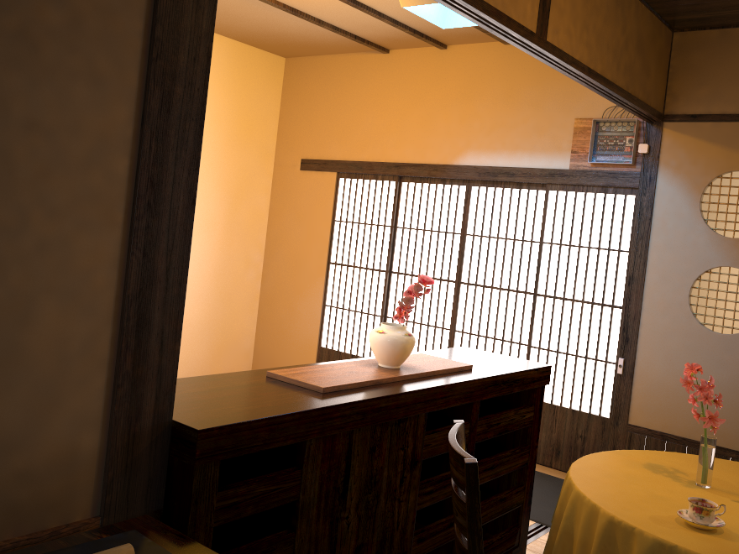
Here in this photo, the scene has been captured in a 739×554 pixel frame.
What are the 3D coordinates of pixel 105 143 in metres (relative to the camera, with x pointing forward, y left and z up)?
(1.72, 0.62, 0.31)

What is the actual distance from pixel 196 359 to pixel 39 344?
5.05m

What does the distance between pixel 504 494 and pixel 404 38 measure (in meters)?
3.74

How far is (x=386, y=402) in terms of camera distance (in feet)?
8.43

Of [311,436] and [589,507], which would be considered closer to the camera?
[311,436]

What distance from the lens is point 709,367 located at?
4.72 m

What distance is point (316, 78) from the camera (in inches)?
265

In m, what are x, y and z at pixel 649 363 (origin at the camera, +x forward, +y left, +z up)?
(4.94, -1.83, -0.56)

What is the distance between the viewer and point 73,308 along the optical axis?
1.71 meters

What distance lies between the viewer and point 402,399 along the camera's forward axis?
8.68ft

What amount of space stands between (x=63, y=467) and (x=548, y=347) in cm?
414

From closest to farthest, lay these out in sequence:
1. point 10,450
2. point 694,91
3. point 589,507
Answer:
point 10,450 → point 589,507 → point 694,91

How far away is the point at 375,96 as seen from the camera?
20.7 ft

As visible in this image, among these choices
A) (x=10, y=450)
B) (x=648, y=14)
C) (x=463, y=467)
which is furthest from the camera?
(x=648, y=14)

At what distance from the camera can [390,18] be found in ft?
17.3

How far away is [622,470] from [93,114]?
2.38 metres

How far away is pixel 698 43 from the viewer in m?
4.77

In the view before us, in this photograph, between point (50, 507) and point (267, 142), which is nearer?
point (50, 507)

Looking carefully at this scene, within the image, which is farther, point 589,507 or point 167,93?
point 589,507

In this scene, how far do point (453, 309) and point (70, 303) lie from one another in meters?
4.40

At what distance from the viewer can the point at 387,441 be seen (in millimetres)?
2636

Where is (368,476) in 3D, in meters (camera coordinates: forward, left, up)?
(2.57, 0.01, -0.68)

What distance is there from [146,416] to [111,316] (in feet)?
0.94
